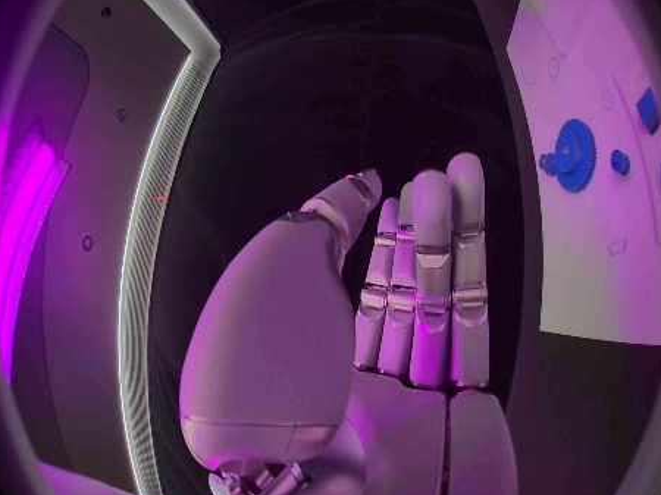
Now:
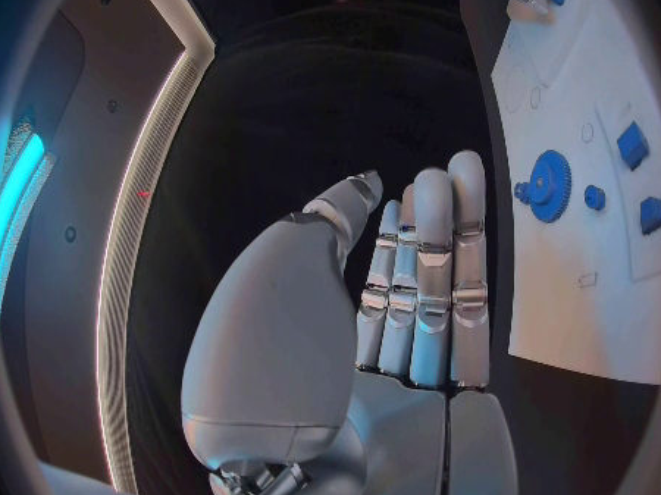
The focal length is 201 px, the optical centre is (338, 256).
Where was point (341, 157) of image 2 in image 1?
[357, 144]
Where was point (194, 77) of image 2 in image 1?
[201, 79]
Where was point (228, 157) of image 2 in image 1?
[241, 154]
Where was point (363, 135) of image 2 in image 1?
[378, 120]
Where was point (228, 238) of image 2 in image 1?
[246, 234]
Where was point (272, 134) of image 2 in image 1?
[285, 126]
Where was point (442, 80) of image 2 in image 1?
[454, 59]
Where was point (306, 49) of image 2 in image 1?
[313, 39]
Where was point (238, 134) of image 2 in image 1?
[250, 130]
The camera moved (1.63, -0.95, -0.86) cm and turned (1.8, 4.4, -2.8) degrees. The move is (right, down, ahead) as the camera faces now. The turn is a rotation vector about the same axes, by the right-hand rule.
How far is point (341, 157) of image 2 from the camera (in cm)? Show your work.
In image 1: (357, 144)
Lens distortion: too large to triangulate
Depth by eye ≈ 60.7 cm
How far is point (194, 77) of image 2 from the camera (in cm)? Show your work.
In image 1: (201, 79)
Lens distortion: too large to triangulate
Depth by eye ≈ 97.9 cm
